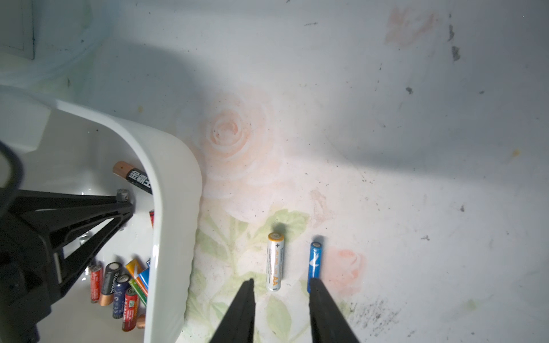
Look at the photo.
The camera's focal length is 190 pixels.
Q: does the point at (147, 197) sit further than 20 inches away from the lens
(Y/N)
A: N.
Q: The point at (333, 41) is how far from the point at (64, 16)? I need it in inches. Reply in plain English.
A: That's roughly 10 inches.
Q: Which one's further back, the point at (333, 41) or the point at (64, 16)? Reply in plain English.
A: That would be the point at (64, 16).
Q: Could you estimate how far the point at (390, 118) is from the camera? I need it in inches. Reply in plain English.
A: The point at (390, 118) sits about 6 inches away.
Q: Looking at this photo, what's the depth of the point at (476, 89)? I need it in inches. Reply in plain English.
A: Maybe 5 inches.
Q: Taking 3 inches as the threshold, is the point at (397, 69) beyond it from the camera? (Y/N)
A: Y.
